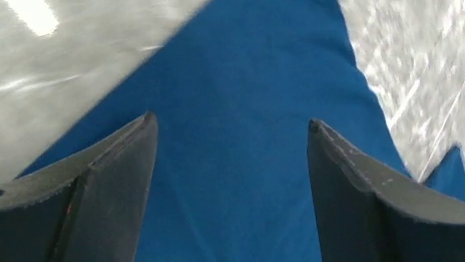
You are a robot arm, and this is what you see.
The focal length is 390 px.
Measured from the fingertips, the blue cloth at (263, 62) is 8in away.
